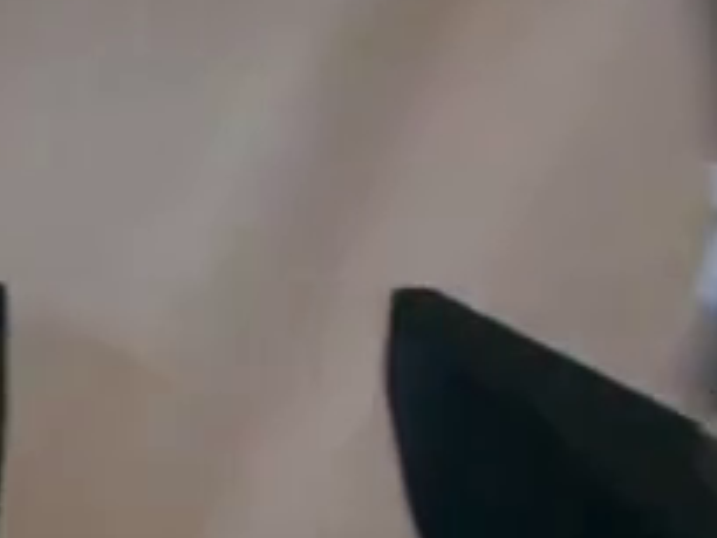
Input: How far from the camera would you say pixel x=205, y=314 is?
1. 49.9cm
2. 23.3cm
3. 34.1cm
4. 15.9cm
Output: 2. 23.3cm
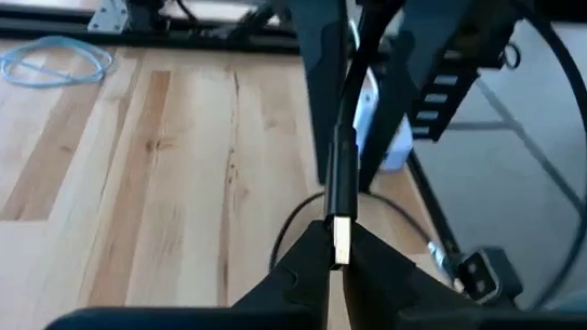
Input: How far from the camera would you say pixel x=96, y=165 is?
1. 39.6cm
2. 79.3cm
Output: 1. 39.6cm
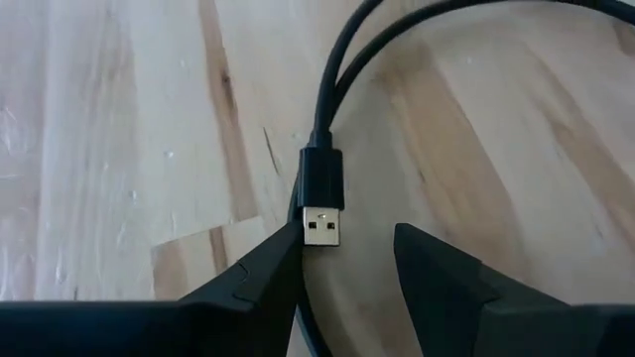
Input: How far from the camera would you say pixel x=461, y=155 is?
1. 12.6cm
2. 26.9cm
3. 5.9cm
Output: 1. 12.6cm
